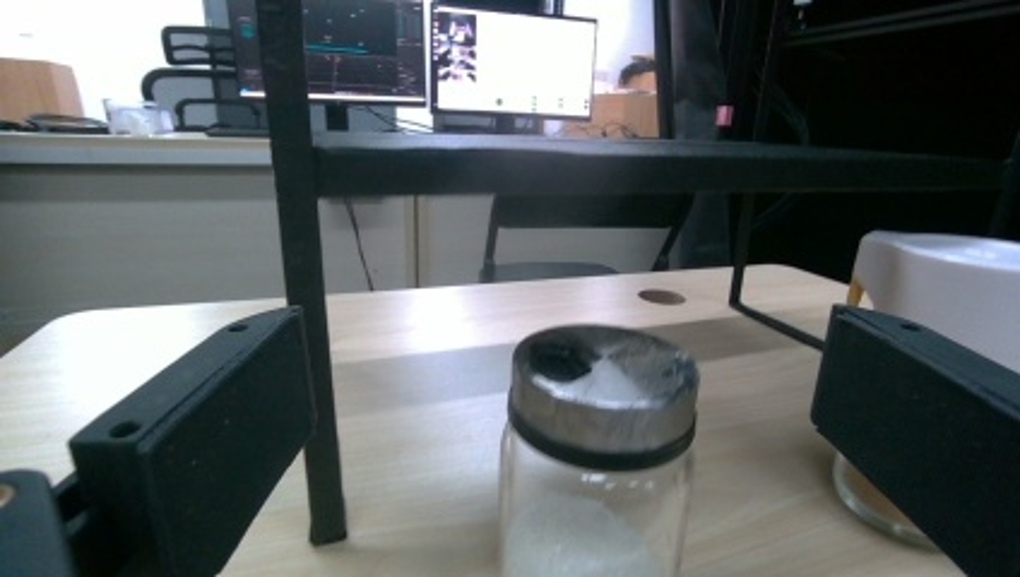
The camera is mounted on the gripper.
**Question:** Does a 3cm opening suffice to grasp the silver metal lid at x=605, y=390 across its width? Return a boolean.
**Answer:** False

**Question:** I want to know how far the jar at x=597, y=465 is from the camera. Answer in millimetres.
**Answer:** Approximately 151mm

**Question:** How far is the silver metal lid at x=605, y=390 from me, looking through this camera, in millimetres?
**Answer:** Approximately 152mm

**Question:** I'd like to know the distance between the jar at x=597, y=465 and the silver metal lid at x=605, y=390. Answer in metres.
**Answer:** Approximately 0.022m

